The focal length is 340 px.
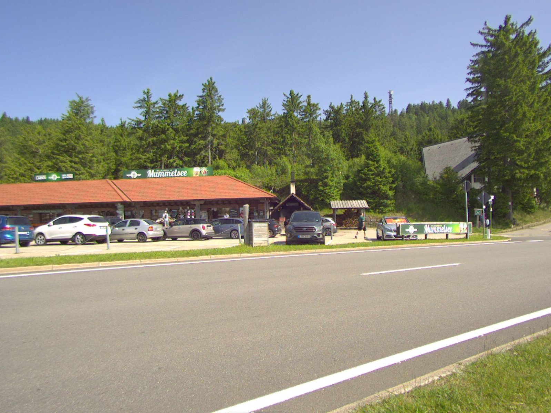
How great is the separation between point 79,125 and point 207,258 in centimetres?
5917

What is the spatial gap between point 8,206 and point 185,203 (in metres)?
20.4

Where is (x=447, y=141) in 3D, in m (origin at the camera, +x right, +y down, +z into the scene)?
(34.17, -12.46, 68.96)

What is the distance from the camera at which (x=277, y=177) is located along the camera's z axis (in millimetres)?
46304

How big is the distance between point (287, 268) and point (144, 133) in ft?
205

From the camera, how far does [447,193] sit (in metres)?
39.0

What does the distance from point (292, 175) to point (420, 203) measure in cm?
1648

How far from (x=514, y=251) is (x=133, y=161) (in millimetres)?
63078

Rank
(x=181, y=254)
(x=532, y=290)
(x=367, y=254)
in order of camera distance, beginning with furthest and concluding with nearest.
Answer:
(x=367, y=254) → (x=181, y=254) → (x=532, y=290)

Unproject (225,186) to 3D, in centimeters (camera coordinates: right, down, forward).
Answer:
(-535, -207, 3557)

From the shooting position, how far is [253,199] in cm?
3514

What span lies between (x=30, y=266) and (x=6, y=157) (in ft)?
205

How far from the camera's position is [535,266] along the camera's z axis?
9.48 meters

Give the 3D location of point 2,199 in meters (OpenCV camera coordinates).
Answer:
(-29.58, -0.73, 35.50)

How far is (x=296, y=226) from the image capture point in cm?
1540

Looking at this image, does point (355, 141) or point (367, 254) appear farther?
point (355, 141)

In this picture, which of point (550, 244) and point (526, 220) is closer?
point (550, 244)

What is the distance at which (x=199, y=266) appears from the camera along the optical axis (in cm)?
831

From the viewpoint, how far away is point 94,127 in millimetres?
62126

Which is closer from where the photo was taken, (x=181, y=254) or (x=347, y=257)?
(x=181, y=254)

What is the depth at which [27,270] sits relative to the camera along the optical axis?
7.42 m

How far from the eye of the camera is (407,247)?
517 inches

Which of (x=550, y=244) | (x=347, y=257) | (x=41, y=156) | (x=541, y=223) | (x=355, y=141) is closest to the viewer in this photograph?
(x=347, y=257)
